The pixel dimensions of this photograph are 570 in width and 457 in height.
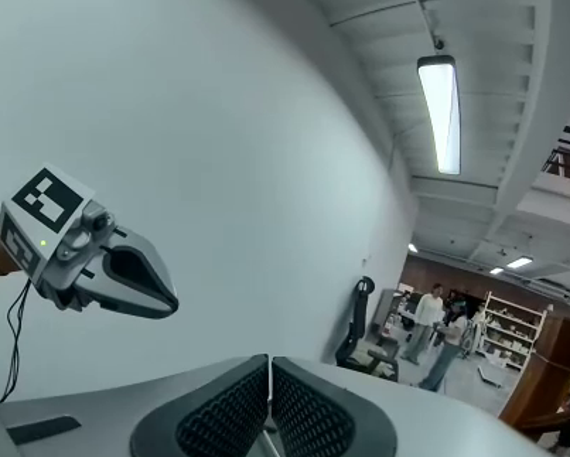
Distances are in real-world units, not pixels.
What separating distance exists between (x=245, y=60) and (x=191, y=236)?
73.0 cm

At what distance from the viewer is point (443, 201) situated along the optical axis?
306.5cm

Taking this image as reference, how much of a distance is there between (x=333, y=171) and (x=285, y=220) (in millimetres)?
482

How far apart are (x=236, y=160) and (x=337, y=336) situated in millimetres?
1835

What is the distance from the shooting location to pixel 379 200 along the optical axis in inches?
75.58

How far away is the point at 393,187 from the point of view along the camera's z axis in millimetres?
2164

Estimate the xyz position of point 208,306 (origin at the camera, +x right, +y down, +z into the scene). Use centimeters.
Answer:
(-32.1, 32.5, 82.6)

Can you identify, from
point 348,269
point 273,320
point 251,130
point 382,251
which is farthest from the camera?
point 382,251

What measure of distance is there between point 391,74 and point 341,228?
117.6cm

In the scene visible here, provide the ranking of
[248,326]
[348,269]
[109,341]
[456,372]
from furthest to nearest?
[456,372] > [348,269] > [248,326] > [109,341]

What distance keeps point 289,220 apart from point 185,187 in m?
0.55

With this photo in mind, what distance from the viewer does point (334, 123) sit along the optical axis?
48.09 inches

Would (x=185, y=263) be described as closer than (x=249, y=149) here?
Yes

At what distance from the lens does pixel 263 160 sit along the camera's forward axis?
907mm

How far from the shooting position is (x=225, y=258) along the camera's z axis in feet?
2.79

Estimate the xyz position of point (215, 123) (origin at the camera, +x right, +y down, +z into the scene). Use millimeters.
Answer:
(-244, -383, 718)

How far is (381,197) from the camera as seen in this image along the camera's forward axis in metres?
1.95

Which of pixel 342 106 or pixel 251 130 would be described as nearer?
pixel 251 130

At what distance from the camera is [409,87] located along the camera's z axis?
133.3cm

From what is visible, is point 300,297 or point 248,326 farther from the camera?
point 300,297

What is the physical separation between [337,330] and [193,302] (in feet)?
5.04

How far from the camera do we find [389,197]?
6.941ft

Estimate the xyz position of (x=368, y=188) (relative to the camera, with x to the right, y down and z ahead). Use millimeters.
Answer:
(679, -329, 1698)
